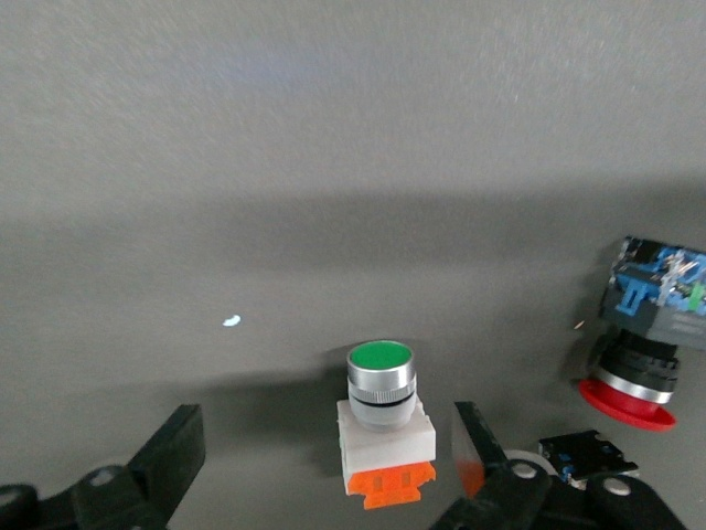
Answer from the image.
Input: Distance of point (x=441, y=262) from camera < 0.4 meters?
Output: yep
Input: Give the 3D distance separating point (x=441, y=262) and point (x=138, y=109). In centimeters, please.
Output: roughly 12.6 centimeters
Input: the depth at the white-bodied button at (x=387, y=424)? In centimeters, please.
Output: I'd estimate 16.4 centimeters.
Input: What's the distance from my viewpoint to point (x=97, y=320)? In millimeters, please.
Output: About 163 millimeters.
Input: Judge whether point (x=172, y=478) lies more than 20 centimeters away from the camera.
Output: nope
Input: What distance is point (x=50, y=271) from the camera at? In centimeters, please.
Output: I'd say 15.5 centimeters.
